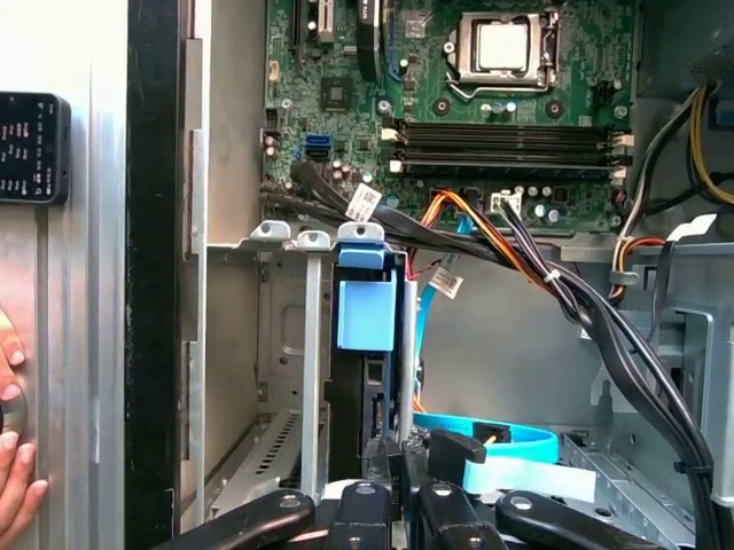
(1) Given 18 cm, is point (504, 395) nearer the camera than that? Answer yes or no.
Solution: No
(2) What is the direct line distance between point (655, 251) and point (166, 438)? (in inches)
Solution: Around 10.5 in.
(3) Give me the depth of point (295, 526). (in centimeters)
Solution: Depth: 9.8 cm.
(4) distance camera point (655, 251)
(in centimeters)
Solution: I'd say 26.0 cm.
